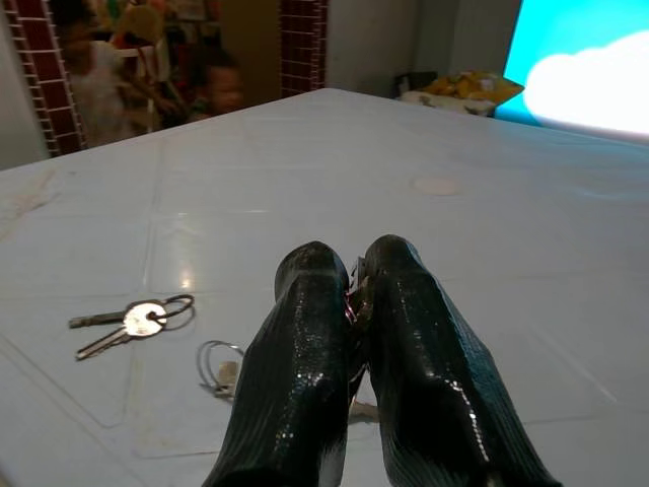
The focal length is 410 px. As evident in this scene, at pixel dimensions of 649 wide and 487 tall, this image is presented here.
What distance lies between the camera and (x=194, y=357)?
0.225 meters

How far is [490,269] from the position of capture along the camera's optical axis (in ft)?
1.026

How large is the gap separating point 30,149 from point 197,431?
840 mm

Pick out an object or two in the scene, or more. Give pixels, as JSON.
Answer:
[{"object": "key ring", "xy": [216, 366]}, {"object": "bright screen", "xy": [598, 71]}]

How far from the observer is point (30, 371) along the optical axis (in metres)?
0.214

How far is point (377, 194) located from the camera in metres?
0.430

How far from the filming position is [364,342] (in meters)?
0.078

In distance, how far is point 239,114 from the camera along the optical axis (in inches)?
30.62

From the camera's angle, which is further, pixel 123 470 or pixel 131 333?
pixel 131 333

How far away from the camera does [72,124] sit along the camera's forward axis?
2.710 ft

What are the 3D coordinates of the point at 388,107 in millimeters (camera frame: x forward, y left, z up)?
(863, -136, 273)

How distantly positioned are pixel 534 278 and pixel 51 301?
0.332 metres

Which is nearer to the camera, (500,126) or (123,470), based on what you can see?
(123,470)

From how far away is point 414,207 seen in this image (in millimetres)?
404

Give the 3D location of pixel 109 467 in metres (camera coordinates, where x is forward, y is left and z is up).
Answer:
(0.172, 0.090, -0.096)

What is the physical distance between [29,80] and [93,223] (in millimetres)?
606

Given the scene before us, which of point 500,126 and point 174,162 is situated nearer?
point 174,162

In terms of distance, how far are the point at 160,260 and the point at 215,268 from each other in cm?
4.4
